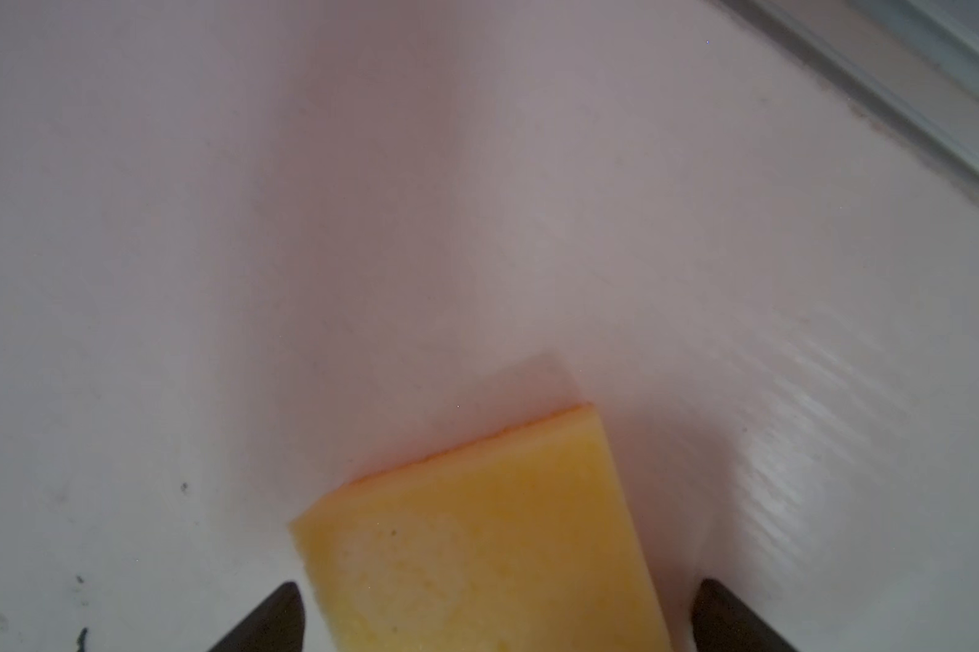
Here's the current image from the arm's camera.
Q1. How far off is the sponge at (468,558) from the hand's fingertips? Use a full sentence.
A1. The distance separating the sponge at (468,558) from the fingertips is 0.8 inches.

